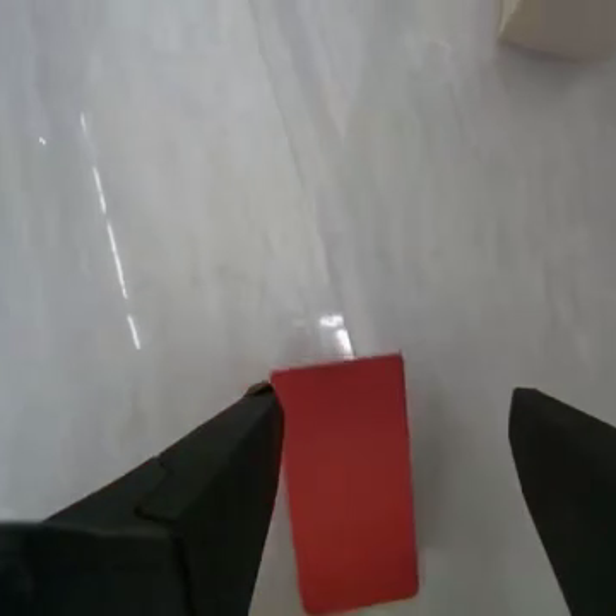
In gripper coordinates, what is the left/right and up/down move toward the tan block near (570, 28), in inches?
Move the gripper 2.0 inches right and 3.0 inches up.
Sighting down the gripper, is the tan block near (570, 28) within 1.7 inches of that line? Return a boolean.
False
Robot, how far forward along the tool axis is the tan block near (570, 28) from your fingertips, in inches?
Something like 2.9 inches.
